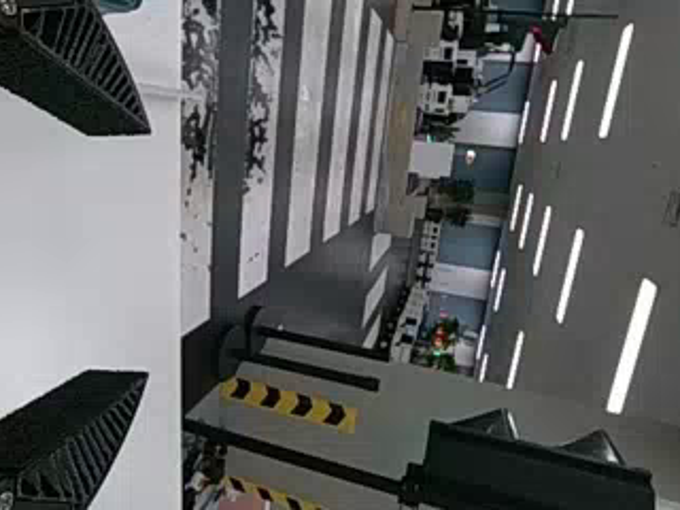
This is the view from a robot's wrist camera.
depth at the striped floor at 266,192 - 2.83 metres.
line length the ceiling lights at 632,345 to the striped floor at 266,192 - 3.21 metres.
the ceiling lights at 632,345 distance from lens - 3.87 metres.
